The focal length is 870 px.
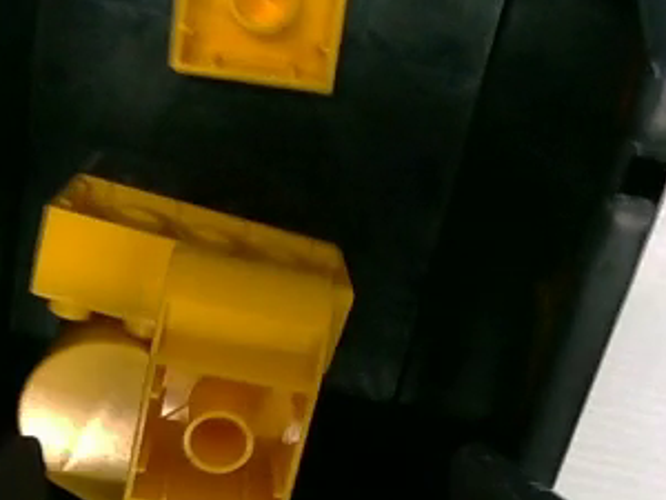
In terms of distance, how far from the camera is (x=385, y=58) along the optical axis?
195mm

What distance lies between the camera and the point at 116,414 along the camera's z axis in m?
0.17

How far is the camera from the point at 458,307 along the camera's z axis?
0.19 m

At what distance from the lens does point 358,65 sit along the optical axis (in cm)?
19.5

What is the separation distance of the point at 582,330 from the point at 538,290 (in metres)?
0.01

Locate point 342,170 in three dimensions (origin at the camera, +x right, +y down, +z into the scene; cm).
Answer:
(0.2, -1.8, 20.1)

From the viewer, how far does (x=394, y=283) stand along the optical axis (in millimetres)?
209

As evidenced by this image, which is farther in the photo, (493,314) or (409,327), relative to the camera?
(409,327)

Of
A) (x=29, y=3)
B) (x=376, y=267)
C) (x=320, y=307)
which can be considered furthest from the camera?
(x=376, y=267)

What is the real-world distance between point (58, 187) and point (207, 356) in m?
0.07

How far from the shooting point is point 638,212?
128 mm

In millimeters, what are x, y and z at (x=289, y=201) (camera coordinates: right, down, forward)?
(-10, -11, 202)

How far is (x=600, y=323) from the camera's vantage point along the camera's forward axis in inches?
5.22

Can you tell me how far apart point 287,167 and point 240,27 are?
0.129 ft

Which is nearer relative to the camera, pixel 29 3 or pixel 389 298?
pixel 29 3

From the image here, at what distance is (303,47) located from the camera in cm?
17.1

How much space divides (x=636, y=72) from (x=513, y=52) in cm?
5.8

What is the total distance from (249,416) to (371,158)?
69mm

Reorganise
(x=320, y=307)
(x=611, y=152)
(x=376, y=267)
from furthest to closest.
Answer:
(x=376, y=267) > (x=320, y=307) > (x=611, y=152)

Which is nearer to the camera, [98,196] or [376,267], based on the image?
[98,196]

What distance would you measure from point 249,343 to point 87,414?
0.127 ft

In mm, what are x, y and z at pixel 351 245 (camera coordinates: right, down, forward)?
(4, -1, 206)

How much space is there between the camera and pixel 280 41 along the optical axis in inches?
6.71
